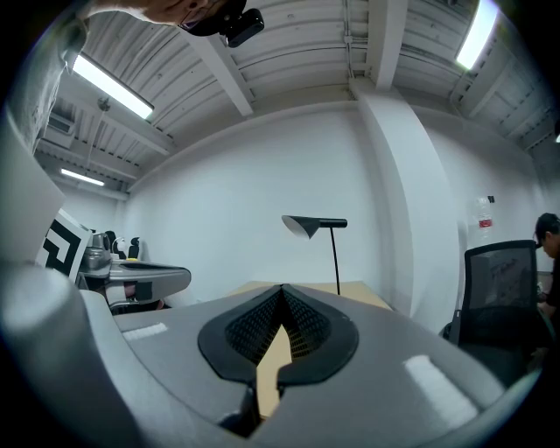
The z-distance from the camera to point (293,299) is 0.1 meters.
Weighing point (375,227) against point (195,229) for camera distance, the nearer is point (375,227).
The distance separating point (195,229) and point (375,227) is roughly 2.0 meters.
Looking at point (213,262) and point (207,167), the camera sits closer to point (213,262).
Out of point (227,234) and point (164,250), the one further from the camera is point (164,250).
